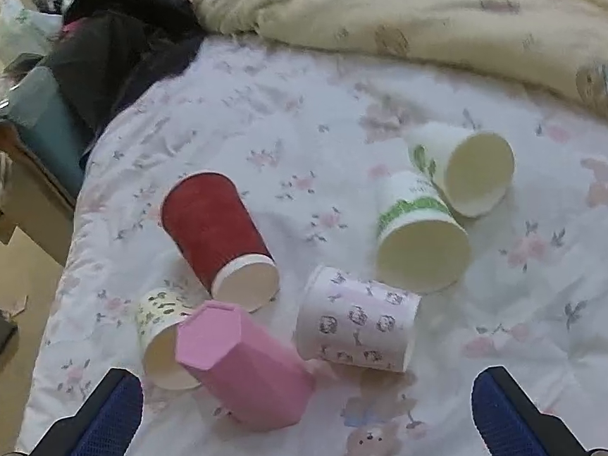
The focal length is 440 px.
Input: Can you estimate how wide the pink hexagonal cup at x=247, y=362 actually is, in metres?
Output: approximately 0.054 metres
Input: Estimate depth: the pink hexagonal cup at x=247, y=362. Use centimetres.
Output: approximately 25.3 centimetres
